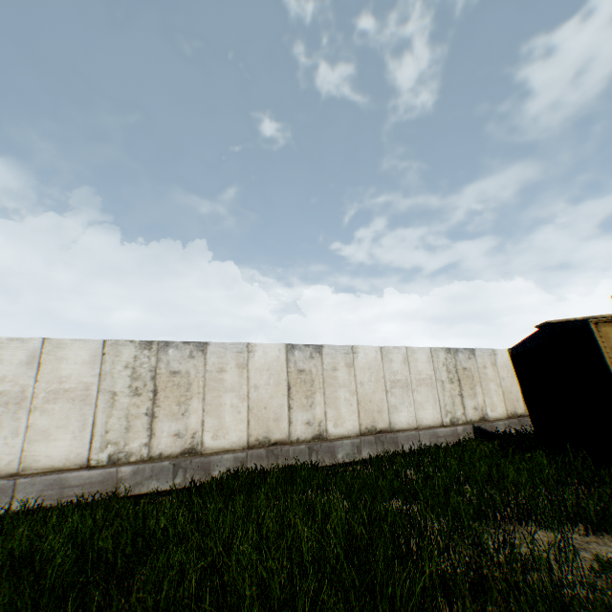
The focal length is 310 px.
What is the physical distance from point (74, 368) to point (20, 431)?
1559 mm

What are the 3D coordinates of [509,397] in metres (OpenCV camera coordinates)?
(8.79, 3.95, 13.23)

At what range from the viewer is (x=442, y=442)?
1030 cm

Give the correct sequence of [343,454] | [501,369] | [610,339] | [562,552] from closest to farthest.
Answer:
[562,552]
[610,339]
[343,454]
[501,369]

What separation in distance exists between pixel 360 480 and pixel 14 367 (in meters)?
8.30

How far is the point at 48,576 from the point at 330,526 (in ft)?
11.4

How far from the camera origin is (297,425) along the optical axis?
30.1 feet

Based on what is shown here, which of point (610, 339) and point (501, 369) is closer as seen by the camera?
point (610, 339)

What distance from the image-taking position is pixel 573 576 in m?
3.65

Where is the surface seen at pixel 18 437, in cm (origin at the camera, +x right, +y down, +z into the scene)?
(-625, 286, 665)

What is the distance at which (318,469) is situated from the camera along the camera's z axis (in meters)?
8.22

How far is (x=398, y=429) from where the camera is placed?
34.6 feet

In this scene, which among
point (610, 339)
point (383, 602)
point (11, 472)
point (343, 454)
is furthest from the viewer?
point (343, 454)

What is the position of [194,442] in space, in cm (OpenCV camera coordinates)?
(-290, 355, 798)

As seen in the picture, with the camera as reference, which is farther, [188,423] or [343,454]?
[343,454]

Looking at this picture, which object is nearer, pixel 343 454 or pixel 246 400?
pixel 246 400

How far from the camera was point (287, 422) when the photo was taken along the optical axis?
9086 mm

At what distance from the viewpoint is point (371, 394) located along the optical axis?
1051 cm

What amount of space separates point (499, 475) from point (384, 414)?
4.19m

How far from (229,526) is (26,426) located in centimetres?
557

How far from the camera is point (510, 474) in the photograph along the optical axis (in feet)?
21.6

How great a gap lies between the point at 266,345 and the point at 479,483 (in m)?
6.26

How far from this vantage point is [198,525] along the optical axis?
4.68 metres
